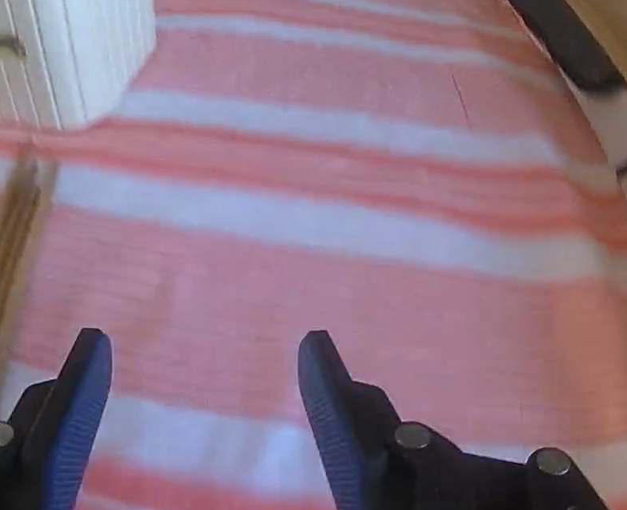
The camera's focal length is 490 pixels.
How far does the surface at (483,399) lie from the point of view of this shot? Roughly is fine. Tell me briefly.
Along the camera's viewing axis, the surface at (483,399) is 19cm out.

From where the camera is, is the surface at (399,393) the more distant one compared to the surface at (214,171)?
No

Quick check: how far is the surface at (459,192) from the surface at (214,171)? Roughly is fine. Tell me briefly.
The direct distance between the surface at (459,192) and the surface at (214,171) works out to 13cm.

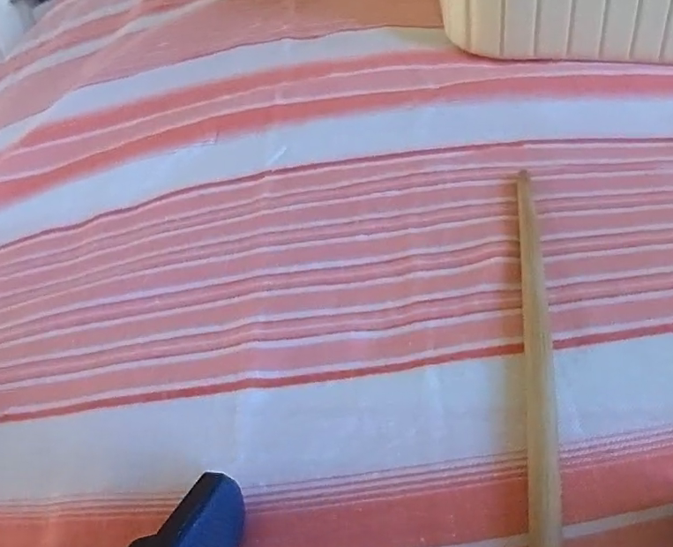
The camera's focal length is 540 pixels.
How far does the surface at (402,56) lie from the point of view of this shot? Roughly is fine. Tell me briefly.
Along the camera's viewing axis, the surface at (402,56) is 23cm out.

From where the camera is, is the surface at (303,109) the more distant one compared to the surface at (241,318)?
Yes

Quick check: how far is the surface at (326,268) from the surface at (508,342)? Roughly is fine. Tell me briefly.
The direct distance between the surface at (326,268) and the surface at (508,342) works out to 6cm.

